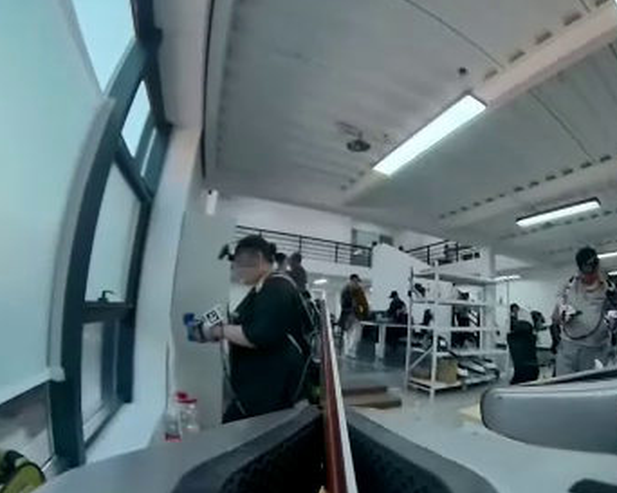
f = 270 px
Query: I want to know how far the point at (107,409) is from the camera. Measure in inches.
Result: Approx. 51.0 inches.
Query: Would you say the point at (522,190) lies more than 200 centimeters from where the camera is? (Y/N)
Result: Y.
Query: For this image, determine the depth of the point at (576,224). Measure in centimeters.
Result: Approx. 357.3 centimeters.
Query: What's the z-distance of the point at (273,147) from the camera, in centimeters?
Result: Approx. 291.7 centimeters.
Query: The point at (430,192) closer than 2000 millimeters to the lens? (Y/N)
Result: N.
